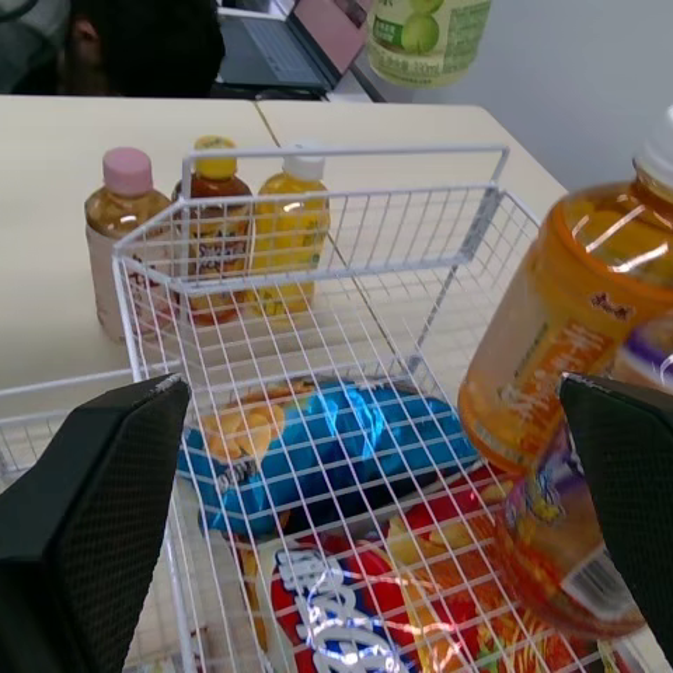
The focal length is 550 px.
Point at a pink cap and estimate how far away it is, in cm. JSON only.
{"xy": [126, 167], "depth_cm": 35.8}
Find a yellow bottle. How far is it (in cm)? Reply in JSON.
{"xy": [624, 253], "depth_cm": 18.3}
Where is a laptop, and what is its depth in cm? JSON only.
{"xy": [303, 52], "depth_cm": 126.2}
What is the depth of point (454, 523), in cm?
31.6
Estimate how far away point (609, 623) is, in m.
0.211
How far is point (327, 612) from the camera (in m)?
0.256
